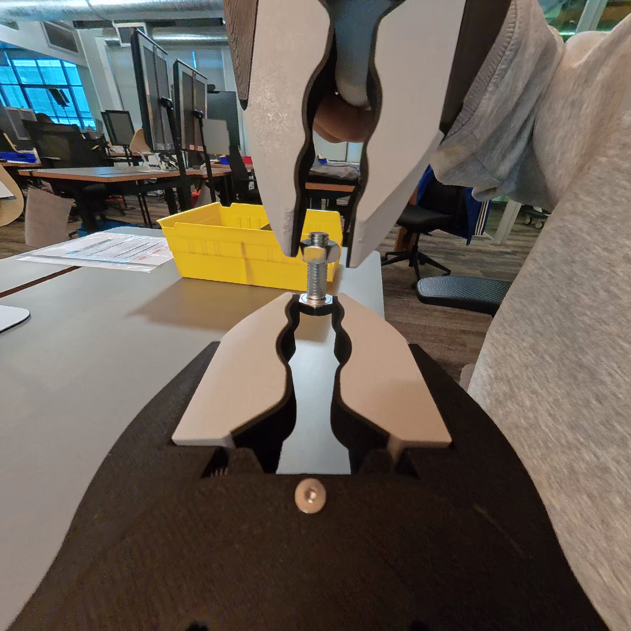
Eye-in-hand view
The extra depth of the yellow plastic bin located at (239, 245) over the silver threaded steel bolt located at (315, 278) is 0.309 m.
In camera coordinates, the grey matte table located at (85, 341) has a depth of 0.325 m.
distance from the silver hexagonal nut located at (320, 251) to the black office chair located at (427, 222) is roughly 2.191 m
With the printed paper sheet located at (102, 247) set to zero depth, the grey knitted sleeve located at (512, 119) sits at -0.381 m.
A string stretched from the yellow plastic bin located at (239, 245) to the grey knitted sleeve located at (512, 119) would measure 0.363 m.
